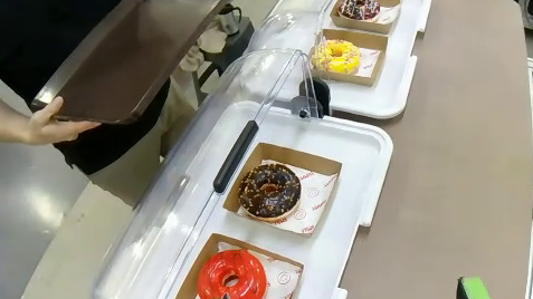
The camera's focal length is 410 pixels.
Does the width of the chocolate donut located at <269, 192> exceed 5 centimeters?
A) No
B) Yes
B
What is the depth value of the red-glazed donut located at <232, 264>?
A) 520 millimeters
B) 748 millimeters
A
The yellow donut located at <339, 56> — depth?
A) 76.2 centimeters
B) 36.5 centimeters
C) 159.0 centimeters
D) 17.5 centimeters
A
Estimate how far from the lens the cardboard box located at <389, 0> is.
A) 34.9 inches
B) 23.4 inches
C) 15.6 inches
A
